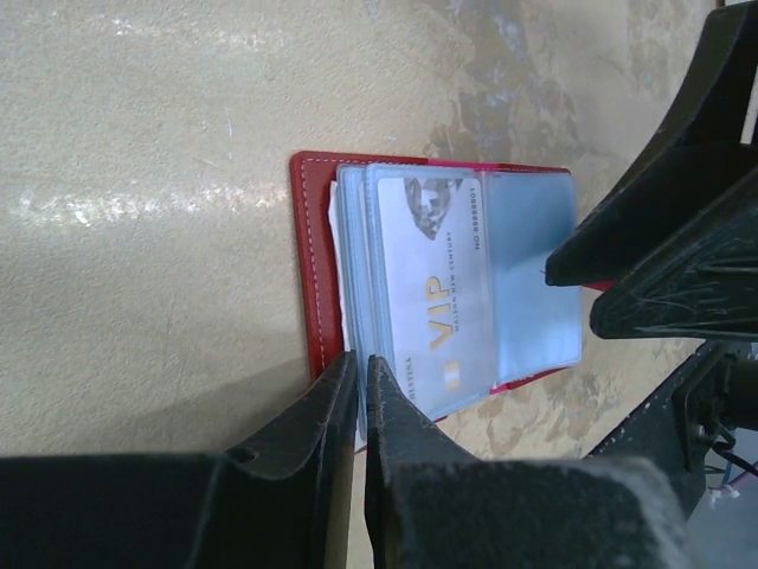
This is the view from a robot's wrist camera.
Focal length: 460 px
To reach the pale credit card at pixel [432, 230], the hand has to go right.
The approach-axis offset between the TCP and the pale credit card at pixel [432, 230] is 0.048 m.
